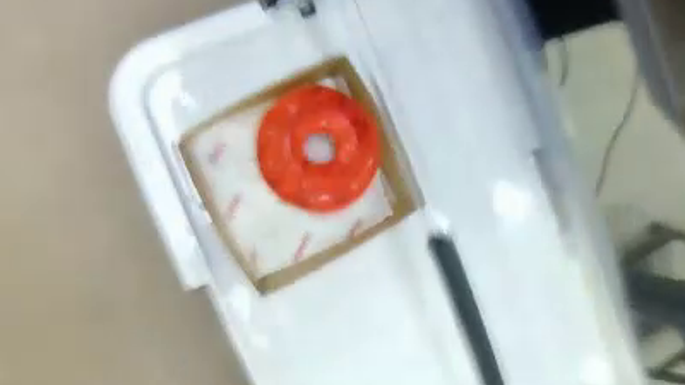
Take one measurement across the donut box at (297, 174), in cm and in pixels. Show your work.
Physical size ≈ 14.5 cm
Edges: (213, 220), (389, 125)
Size in the image = √((389 − 213)² + (220 − 125)²) = 200 px
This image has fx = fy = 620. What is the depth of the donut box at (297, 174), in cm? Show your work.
Distance = focal length × physical size / size in the image = 620 × 14.5 / 200 = 45.0 cm
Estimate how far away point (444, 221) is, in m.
0.494
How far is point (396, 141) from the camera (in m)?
0.447
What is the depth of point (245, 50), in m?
0.432
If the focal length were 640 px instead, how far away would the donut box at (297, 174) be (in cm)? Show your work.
Distance = focal length × physical size / size in the image = 640 × 14.5 / 200 = 46.4 cm
